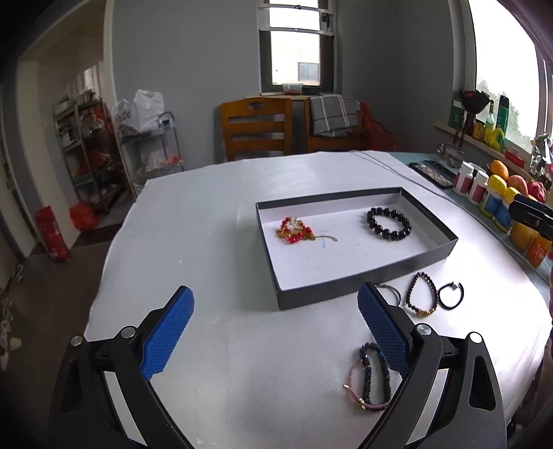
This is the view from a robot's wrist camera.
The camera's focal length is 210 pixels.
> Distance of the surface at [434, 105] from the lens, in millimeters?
The surface at [434, 105] sits about 773 millimeters away.
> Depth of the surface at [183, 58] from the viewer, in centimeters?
83.6 centimeters.
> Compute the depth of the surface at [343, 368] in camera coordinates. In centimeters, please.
Estimated at 17.0 centimeters.
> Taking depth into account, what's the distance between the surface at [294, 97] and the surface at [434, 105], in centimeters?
Approximately 82.6 centimeters.
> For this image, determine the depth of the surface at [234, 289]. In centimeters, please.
About 25.4 centimeters from the camera.
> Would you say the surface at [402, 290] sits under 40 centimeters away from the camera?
Yep.
